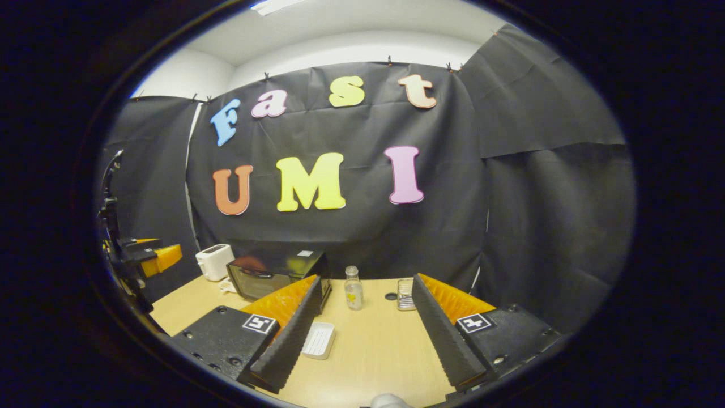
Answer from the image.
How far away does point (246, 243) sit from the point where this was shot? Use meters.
0.88

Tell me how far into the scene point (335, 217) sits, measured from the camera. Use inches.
34

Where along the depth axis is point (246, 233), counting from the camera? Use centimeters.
89

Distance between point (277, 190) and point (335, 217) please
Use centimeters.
34

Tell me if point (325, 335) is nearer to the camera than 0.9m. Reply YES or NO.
YES.

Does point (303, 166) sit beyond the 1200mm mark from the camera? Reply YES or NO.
NO.

